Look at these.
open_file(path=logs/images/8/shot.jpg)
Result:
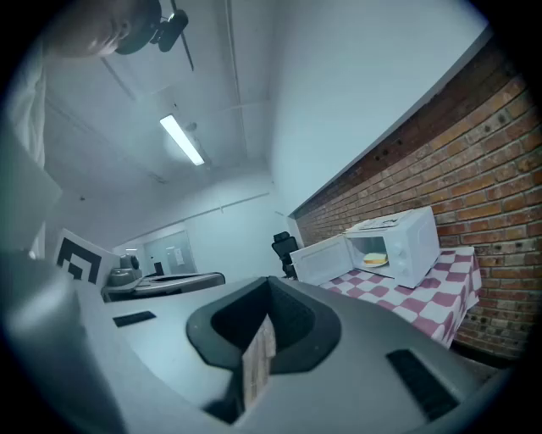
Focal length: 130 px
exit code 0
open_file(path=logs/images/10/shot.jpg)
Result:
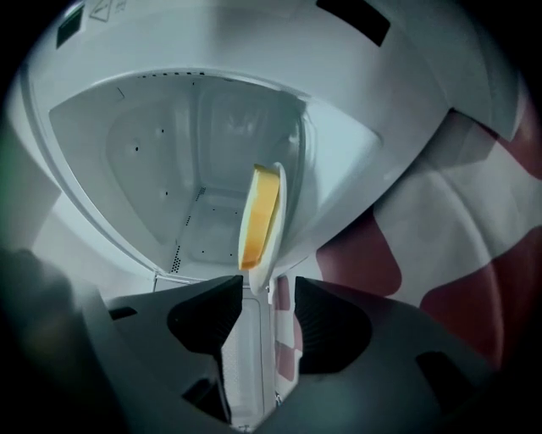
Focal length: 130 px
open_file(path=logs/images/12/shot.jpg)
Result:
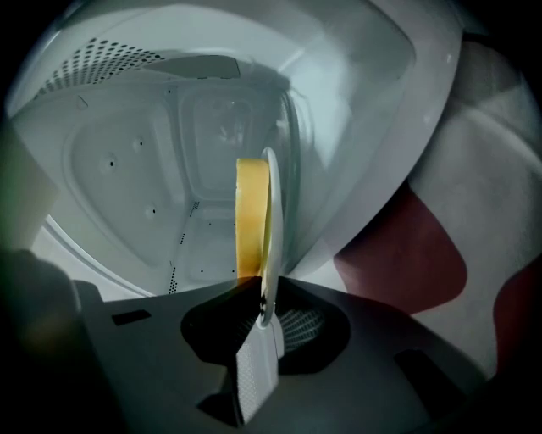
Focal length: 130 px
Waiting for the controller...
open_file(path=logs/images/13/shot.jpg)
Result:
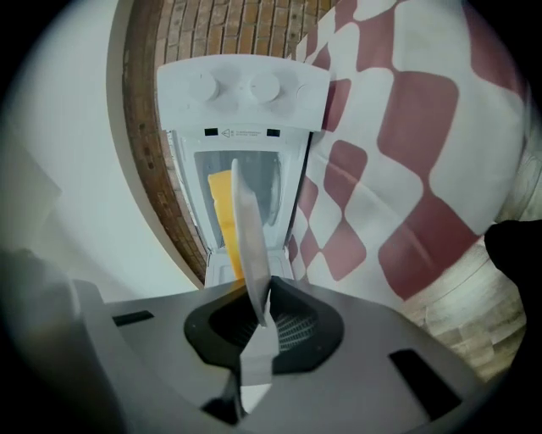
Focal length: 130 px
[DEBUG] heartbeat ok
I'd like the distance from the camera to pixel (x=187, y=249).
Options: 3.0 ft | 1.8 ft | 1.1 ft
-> 3.0 ft
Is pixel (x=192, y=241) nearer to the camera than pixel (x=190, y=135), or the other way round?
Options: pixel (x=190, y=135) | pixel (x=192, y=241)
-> pixel (x=190, y=135)
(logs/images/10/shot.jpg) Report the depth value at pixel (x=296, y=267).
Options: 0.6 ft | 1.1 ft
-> 0.6 ft
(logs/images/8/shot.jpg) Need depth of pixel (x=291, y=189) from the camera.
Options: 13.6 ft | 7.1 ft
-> 7.1 ft
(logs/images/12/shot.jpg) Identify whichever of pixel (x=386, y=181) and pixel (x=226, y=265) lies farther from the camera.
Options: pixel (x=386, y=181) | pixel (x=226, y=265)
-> pixel (x=226, y=265)
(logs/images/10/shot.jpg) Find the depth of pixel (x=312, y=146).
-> 0.3 ft
